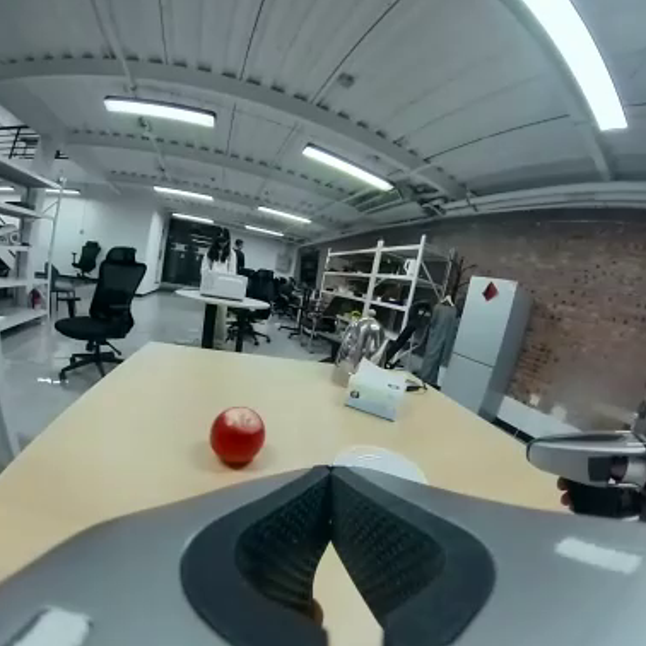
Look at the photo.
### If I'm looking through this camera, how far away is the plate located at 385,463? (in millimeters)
402 millimeters.

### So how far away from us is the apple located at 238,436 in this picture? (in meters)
0.321 meters, roughly.

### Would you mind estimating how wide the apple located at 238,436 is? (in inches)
2.9 inches or so.

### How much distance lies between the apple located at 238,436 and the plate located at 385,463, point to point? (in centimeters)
24.3 centimeters or so.

